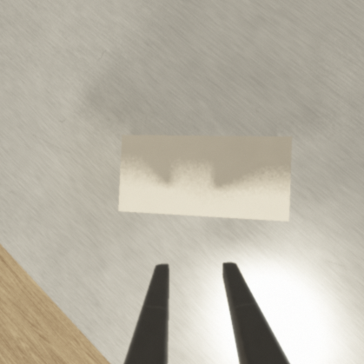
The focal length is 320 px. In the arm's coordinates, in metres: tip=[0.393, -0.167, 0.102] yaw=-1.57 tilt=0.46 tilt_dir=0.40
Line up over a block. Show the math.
Block: pixel (207, 175)
Spot straight below the gripper: (217, 231)
Gap right in the picture ≈ -0.001 m
Gap up in the picture ≈ 0.037 m
Picture right, in the arm's axes = (cos(yaw), sin(yaw)) = (cos(-1.57), sin(-1.57)) = (0.001, -1.000)
Picture up, in the arm's axes = (-sin(yaw), cos(yaw)) = (1.000, 0.001)
Move = gap right · picture right + gap up · picture up = -0.001 · (0.001, -1.000) + 0.037 · (1.000, 0.001) = (0.037, 0.001) m
Goal = tip + move = (0.393, -0.167) + (0.037, 0.001) = (0.430, -0.166) m
Length of the move = √(0.037² + 0.001²) = 0.037 m
Lined up to begin with (within 0.02 m)? 0.037 ≥ 0.02, so no
